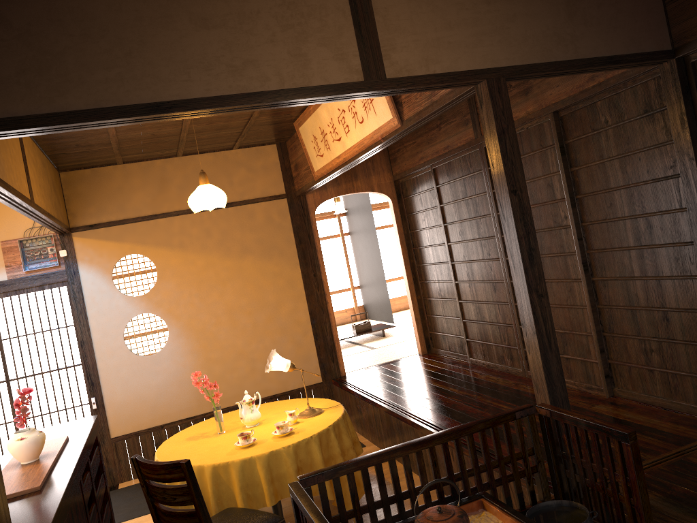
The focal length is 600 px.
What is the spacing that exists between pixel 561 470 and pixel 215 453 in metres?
2.11

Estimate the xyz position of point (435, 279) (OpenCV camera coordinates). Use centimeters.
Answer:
(93, 38, 648)

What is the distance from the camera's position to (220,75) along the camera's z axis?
2.43 m

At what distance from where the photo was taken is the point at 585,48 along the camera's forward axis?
3.00 m

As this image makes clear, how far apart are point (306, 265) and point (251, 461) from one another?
3100 millimetres

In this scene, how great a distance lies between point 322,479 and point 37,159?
3.49 m

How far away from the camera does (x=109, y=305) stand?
230 inches

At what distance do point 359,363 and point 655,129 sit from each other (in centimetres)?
447

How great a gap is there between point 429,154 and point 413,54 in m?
3.29

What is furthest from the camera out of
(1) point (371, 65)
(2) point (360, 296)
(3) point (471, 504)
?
(2) point (360, 296)

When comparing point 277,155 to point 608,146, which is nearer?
point 608,146

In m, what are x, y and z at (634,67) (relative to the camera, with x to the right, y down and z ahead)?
(1.51, -0.93, 3.19)

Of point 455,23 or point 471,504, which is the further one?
point 455,23

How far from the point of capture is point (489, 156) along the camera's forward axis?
9.49 feet

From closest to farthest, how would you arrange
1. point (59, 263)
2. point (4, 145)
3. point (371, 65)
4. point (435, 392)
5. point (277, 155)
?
point (371, 65) → point (4, 145) → point (435, 392) → point (59, 263) → point (277, 155)

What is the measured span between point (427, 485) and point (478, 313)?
369cm

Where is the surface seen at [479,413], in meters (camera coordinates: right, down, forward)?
(0.95, 1.22, 4.36)

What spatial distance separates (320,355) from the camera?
21.2ft

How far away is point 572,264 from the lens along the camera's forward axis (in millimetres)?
4279

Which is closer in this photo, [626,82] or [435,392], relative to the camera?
[626,82]

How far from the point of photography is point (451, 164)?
5621 mm

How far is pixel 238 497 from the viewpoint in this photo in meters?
3.51

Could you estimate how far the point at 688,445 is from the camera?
10.3ft
